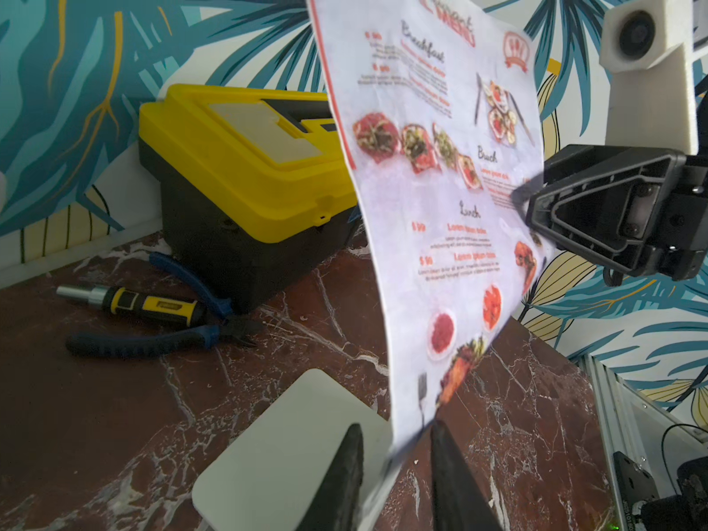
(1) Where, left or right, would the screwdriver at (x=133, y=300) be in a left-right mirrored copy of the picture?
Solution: right
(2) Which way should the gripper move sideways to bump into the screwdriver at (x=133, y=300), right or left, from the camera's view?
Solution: left
